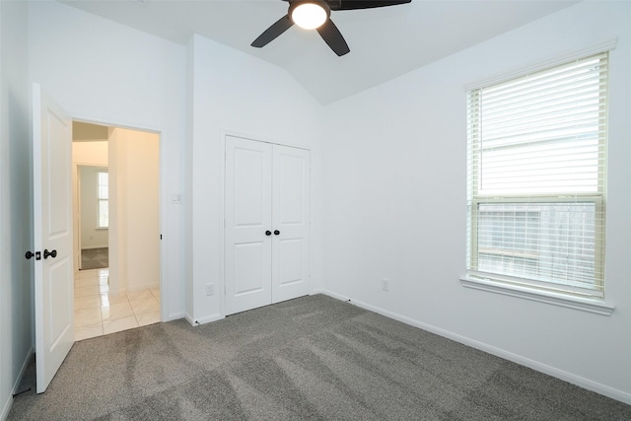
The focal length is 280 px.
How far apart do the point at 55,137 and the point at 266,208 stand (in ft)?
6.72

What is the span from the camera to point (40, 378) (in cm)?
186

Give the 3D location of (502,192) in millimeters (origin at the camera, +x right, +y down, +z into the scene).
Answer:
(1637, -155, 2424)

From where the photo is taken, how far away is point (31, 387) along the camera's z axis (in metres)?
1.92

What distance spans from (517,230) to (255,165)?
278 cm

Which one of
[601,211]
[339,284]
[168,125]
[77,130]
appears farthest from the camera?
[77,130]

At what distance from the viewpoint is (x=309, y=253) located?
4012mm

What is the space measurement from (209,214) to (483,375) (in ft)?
9.51

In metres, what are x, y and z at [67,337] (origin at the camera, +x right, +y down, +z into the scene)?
(-2.10, 1.08, 2.34)

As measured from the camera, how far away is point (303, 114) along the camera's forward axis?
3889mm

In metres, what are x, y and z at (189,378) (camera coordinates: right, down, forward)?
(-0.93, 1.24, 2.05)

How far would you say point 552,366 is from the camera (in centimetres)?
211

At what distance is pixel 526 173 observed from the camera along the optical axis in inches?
89.8

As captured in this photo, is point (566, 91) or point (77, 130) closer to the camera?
point (566, 91)

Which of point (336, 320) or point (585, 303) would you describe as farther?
point (336, 320)

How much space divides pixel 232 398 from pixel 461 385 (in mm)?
1621

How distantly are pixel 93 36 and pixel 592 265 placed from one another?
4.64 meters

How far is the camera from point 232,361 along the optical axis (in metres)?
2.27

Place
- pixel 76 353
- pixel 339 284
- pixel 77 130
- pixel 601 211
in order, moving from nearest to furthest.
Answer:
pixel 601 211 → pixel 76 353 → pixel 339 284 → pixel 77 130

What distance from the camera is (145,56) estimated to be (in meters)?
2.92

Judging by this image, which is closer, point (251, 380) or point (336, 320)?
point (251, 380)

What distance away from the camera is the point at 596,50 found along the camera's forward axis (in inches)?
75.4

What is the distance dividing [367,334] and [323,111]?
9.91 ft
